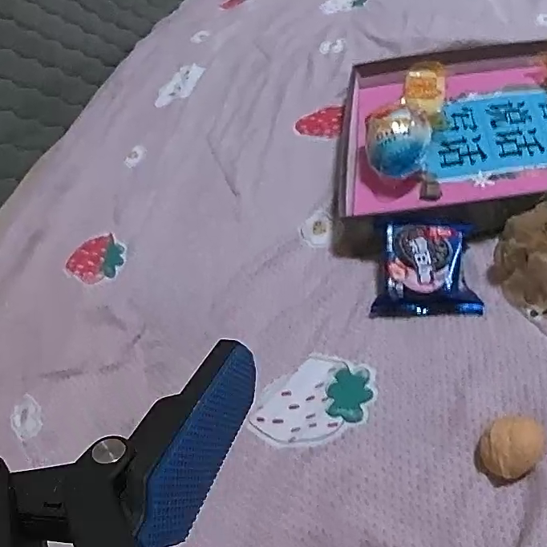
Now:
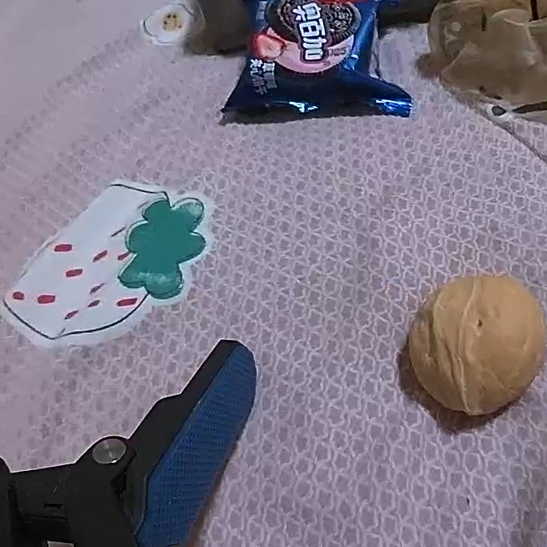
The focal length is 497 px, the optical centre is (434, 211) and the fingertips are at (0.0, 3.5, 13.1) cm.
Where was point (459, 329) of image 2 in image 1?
[502, 440]
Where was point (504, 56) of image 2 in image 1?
[537, 279]
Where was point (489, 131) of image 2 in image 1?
[527, 329]
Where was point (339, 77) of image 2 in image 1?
[442, 294]
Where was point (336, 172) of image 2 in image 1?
[442, 356]
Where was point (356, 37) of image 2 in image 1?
[450, 266]
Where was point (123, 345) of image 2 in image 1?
[331, 446]
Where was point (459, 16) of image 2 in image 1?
[512, 252]
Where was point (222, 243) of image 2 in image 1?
[382, 393]
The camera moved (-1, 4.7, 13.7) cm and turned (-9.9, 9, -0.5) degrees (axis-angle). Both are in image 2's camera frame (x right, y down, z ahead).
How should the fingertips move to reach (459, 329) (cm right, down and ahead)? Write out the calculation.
Match in image 1: (502, 440)
Lens distortion: too large to triangulate
Estimated depth ≈ 10.8 cm
Right of the camera = (x − centre x) × depth / focal length = (459 − 434) × 10.8 / 497 = 0.5 cm
Down from the camera = (y − centre y) × depth / focal length = (329 − 211) × 10.8 / 497 = 2.6 cm
Offset = (right, down, depth) − fingertips = (0.5, 2.6, 10.8) − (0.0, 3.5, 13.1) = (0.5, -0.9, -2.3) cm
Between the fingers? maybe
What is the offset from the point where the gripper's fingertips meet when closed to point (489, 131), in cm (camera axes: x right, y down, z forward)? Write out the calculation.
Match in image 1: (527, 329)
Lens distortion: small
Corrected for the turn = (527, 329) rotated by (9.9, -9, 0.5) degrees = (446, 240)
Disparity in y = 240 − 131 = 109 px
Pixels from centre = 240 − 211 = 29 px
Depth = (focal length × move down − pixels from centre × move ahead) / disparity = (497 × 4.7 − 29 × 13.7) / 109 = (2335.9 − 397.3) / 109 = 1938.6 / 109 = 17.8 cm
Right of the camera = (x − centre x) × depth / focal length = (489 − 434) × 17.8 / 497 = 2.0 cm
Down from the camera = (y − centre y) × depth / focal length = (131 − 211) × 17.8 / 497 = -2.9 cm
Offset = (right, down, depth) − fingertips = (2.0, -2.9, 17.8) − (0.0, 3.5, 13.1) = (2.0, -6.4, 4.7) cm
Between the fingers? no
